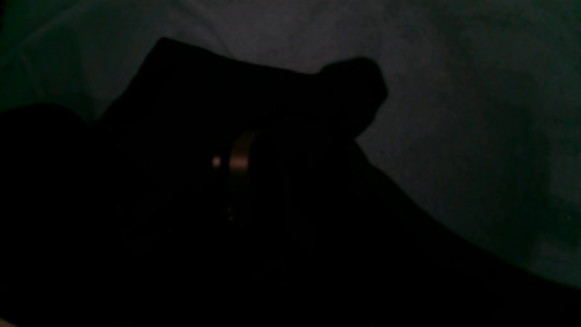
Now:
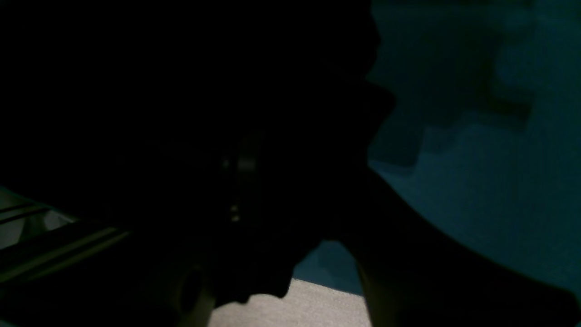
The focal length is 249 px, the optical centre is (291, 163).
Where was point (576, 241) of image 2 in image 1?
out of view
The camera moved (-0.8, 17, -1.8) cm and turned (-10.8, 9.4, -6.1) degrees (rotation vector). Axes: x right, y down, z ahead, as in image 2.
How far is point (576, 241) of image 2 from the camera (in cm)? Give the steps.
Match in image 1: out of view, so can't triangulate
Depth by eye ~ 12.2 cm
